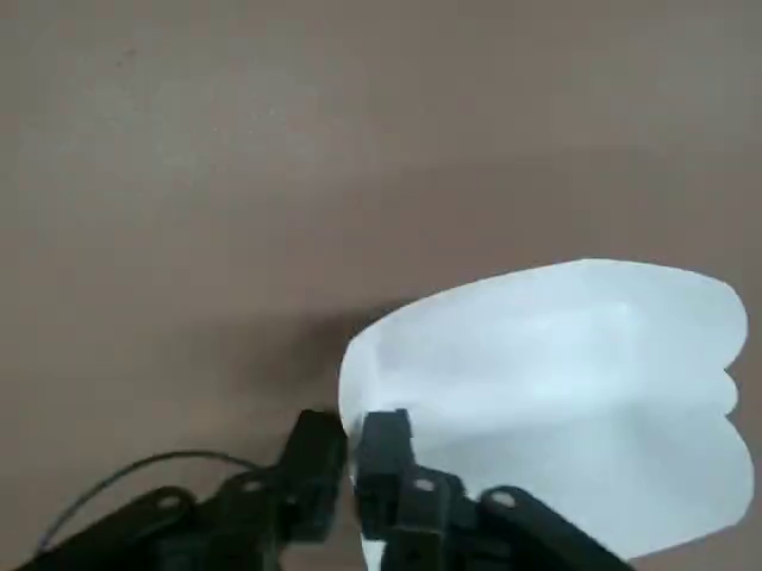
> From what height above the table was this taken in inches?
approx. 7.2 inches
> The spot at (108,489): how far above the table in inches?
approx. 0.0 inches
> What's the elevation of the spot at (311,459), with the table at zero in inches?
approx. 2.8 inches
